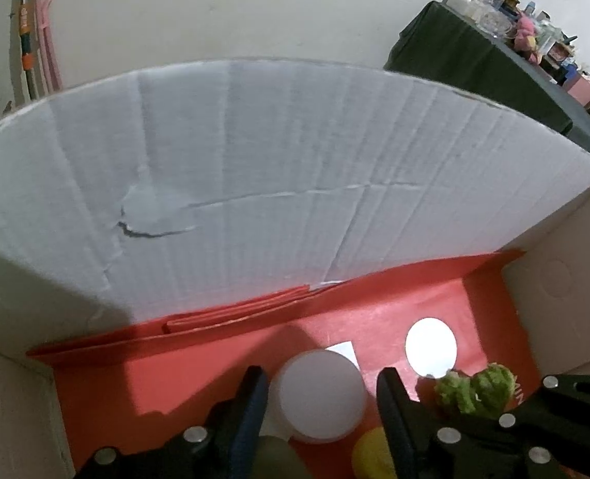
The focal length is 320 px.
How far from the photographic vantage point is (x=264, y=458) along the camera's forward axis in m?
0.087

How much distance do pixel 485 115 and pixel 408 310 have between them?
10.4cm

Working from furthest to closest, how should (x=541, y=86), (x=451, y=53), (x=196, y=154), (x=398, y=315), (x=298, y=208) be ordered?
(x=451, y=53) > (x=541, y=86) > (x=398, y=315) > (x=298, y=208) > (x=196, y=154)

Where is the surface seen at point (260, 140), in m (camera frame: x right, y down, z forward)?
(-0.007, -0.020, 0.062)

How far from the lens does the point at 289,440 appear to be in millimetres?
107

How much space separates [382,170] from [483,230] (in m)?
0.077

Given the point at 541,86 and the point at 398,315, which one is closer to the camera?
the point at 398,315

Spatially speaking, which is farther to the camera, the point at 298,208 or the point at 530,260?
the point at 530,260

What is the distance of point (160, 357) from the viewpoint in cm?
11.4

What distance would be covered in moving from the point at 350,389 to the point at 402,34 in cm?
117.9

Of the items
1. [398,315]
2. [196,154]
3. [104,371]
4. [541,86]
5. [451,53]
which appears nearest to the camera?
[196,154]

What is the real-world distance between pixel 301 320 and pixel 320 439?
2.05 inches

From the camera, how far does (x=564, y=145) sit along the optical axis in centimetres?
8.4

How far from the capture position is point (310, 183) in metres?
0.077

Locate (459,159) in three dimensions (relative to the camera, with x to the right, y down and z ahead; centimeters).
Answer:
(4.8, -2.6, 8.3)

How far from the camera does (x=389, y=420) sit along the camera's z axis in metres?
0.084

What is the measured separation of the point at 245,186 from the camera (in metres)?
0.071

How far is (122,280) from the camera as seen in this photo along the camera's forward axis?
7.8cm

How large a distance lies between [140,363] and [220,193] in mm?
85

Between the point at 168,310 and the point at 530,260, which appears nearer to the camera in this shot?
the point at 168,310

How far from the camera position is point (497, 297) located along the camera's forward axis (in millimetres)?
165

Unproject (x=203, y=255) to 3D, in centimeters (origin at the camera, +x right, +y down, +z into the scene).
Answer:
(-2.5, 0.4, 8.5)

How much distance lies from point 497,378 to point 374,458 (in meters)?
0.068
